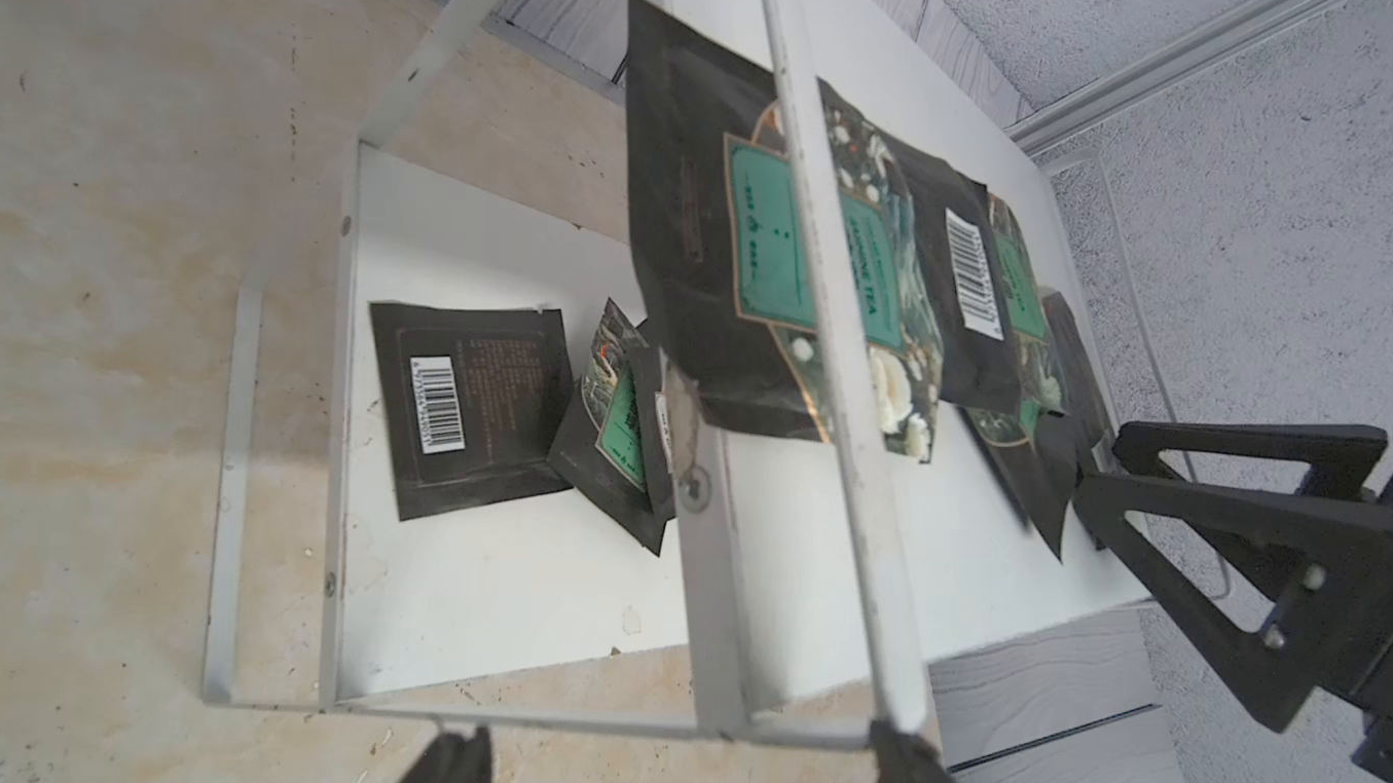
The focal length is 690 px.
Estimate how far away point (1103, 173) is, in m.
0.76
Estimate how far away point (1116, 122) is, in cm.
76.8
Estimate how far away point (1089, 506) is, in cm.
23.0
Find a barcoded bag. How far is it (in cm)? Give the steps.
Pixel: (469, 368)
Opposite edges: (466, 310), (491, 502)
Size in pixels = √((491 - 466)² + (502 - 310)²) = 194 px
Actual size ≈ 7.5 cm
Distance from the camera = focal length × actual size / size in pixels = 690 × 7.5 / 194 = 26.7 cm
